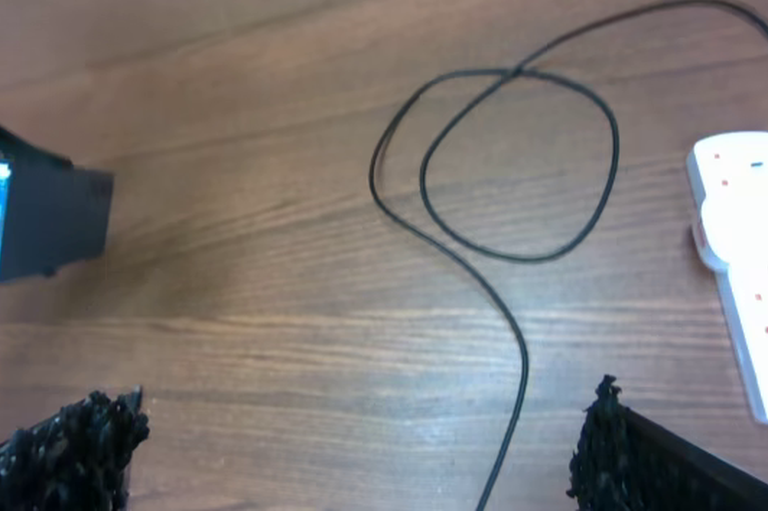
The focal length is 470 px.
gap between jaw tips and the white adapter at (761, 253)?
The gap between the jaw tips and the white adapter at (761, 253) is about 32.8 cm.
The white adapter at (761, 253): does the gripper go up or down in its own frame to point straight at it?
In gripper coordinates, pointing straight at the white adapter at (761, 253) requires the gripper to move down.
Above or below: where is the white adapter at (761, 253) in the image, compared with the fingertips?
In the image, the white adapter at (761, 253) is above the fingertips.
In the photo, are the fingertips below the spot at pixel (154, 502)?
No.
